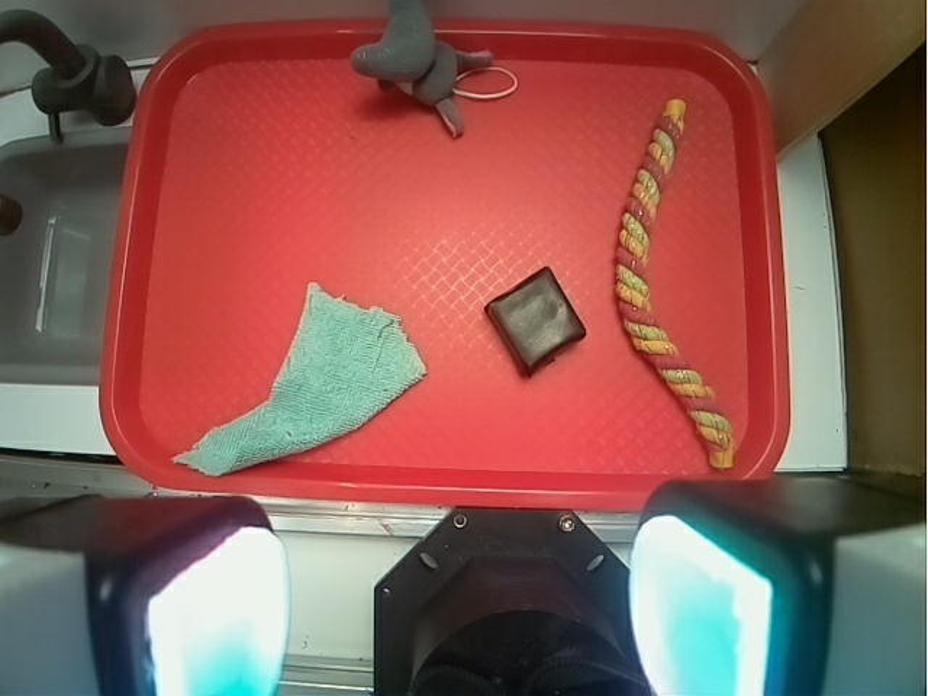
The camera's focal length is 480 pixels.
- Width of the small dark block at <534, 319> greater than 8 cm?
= no
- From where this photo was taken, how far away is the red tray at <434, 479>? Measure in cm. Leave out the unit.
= 27.0
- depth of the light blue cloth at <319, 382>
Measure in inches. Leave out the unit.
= 10.8
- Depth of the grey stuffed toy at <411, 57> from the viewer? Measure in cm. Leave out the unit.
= 25.5
